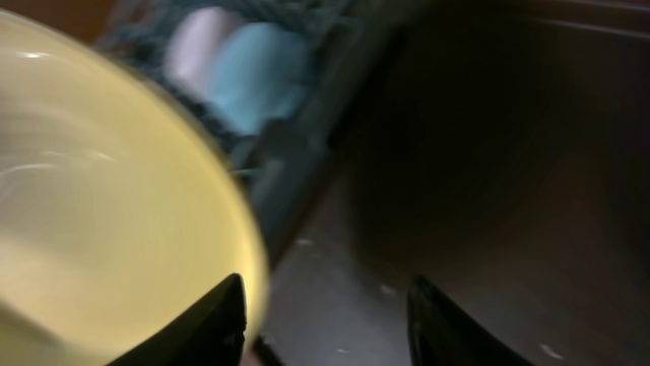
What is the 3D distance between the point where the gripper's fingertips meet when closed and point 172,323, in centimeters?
4.3

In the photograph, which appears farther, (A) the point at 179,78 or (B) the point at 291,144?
(A) the point at 179,78

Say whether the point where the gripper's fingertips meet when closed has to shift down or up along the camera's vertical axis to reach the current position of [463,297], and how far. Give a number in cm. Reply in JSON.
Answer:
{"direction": "down", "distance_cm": 5.2}

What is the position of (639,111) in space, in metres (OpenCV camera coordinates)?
(0.215, -0.047, 0.222)

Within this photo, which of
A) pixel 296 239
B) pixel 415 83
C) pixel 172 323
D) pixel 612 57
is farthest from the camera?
pixel 296 239

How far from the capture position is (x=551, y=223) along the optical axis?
0.755 ft

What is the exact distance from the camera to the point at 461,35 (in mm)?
309

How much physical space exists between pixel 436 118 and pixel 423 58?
0.069m

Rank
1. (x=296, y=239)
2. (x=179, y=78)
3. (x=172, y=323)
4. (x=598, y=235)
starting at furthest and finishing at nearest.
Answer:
1. (x=179, y=78)
2. (x=296, y=239)
3. (x=598, y=235)
4. (x=172, y=323)

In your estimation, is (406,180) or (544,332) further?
(406,180)

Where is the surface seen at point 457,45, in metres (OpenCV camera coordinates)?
(0.128, -0.128, 0.309)

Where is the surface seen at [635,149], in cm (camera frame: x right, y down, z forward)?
(20.8, -2.1, 21.7)

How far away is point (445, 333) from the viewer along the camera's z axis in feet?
0.213

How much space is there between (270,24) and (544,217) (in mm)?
282

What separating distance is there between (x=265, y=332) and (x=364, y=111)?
0.808 feet

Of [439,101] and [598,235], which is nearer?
[598,235]

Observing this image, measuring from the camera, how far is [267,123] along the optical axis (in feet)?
0.930

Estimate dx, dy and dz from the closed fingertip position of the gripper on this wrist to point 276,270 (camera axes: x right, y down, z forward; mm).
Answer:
(-47, 59, 252)

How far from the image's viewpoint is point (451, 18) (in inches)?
12.60

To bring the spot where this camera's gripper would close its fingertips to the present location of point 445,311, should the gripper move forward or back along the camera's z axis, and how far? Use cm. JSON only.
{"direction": "back", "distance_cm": 2.4}

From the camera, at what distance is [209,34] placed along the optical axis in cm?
37.5

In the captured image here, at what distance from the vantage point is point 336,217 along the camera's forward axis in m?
0.326

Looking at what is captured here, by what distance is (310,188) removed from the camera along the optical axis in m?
0.343

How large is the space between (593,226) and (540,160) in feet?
0.184

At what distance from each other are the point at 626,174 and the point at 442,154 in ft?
0.398

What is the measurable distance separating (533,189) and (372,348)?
0.178 m

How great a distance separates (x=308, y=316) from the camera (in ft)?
1.023
